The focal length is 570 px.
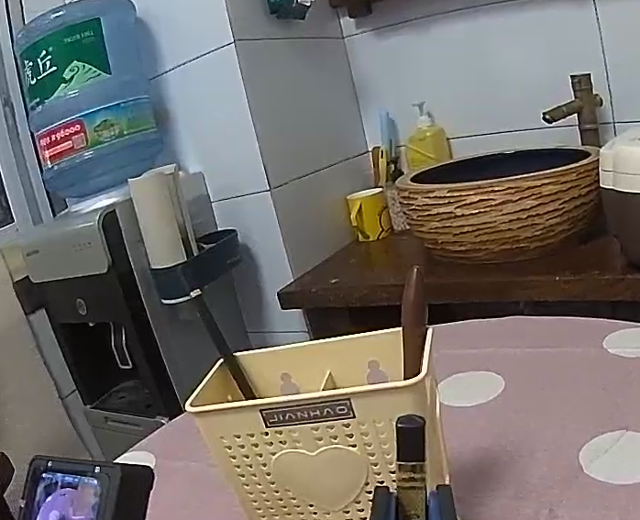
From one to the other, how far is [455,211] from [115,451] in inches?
35.32

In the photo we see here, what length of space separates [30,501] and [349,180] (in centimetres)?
109.7

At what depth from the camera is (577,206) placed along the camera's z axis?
32.66 inches

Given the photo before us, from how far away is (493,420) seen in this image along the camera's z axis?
47.4cm

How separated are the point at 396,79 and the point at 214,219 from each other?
1.740ft

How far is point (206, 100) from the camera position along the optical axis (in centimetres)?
107.8

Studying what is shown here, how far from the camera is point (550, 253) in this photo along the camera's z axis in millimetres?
859

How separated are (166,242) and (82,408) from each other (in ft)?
1.668

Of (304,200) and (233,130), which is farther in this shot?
(304,200)

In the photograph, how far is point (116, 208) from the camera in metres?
0.951

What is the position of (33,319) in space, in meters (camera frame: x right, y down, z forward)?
(-0.638, 0.104, 1.130)

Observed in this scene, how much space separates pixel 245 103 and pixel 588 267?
2.202 feet

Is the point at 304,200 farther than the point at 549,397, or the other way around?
the point at 304,200

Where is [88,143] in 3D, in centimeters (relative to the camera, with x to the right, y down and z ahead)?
(-43.3, -22.8, 97.9)

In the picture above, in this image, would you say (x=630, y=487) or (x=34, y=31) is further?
(x=34, y=31)

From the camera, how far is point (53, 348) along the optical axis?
1.160 meters

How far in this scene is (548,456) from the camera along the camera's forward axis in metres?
0.402

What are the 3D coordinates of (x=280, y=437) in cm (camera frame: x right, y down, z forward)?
(-2.4, 9.7, 30.2)

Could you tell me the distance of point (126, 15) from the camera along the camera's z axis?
1.004m

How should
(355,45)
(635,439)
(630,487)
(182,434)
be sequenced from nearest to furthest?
(630,487), (635,439), (182,434), (355,45)

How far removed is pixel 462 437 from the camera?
46.4cm

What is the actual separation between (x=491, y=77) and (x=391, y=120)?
0.259 m

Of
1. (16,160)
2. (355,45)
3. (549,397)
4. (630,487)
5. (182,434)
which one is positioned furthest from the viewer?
(355,45)
